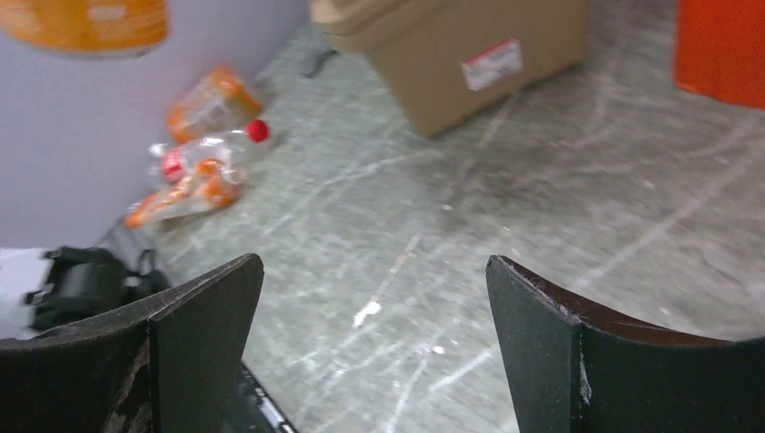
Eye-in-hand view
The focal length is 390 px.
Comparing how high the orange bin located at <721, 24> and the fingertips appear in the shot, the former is higher.
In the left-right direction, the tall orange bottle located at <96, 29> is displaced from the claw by 11.1 centimetres to the left.
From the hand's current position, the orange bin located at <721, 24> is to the right.
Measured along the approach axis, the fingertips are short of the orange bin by 20.9 centimetres.
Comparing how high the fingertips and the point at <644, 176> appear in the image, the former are lower.
